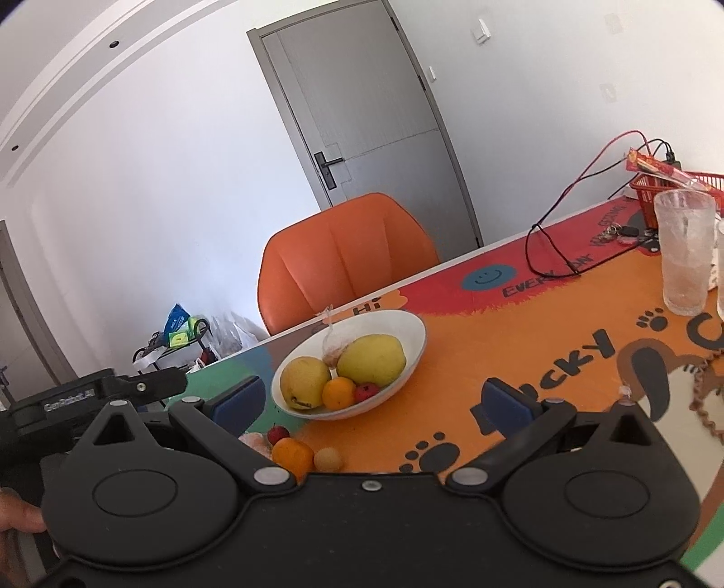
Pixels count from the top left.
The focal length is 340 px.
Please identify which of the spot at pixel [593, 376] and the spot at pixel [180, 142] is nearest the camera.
The spot at pixel [593, 376].
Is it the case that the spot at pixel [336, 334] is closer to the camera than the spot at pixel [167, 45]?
Yes.
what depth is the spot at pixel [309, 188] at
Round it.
1.9 m.
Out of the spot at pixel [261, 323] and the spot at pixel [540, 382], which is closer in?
The spot at pixel [540, 382].
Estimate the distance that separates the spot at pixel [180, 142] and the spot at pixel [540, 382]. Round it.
2.2 m.
